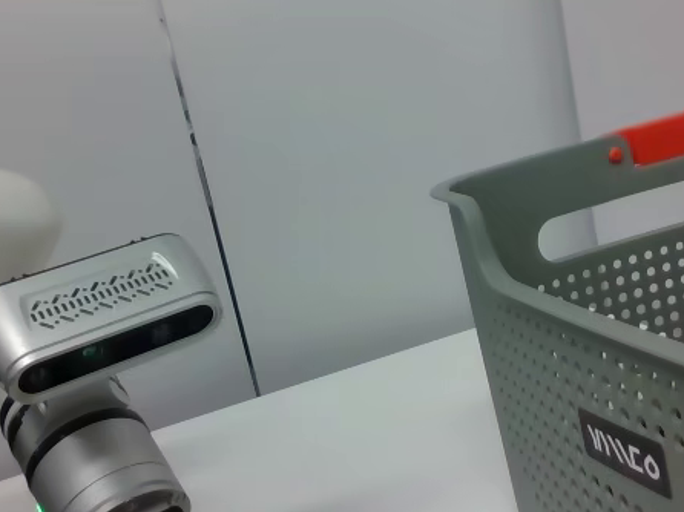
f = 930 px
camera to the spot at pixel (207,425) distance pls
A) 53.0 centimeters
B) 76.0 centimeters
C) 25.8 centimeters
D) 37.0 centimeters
B) 76.0 centimeters
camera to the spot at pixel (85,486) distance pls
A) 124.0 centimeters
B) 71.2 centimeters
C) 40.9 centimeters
C) 40.9 centimeters
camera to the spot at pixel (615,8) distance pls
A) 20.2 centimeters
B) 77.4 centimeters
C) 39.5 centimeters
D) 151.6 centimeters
B) 77.4 centimeters
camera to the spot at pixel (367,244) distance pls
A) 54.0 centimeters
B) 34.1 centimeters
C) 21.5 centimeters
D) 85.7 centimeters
D) 85.7 centimeters
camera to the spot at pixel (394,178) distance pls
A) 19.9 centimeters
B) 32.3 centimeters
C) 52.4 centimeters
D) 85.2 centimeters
D) 85.2 centimeters
